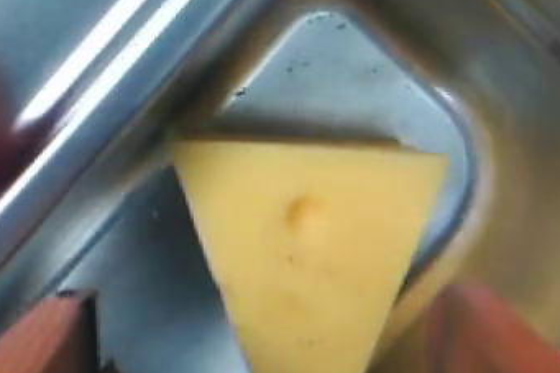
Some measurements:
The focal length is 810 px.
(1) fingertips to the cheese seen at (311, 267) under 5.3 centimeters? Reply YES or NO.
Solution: YES
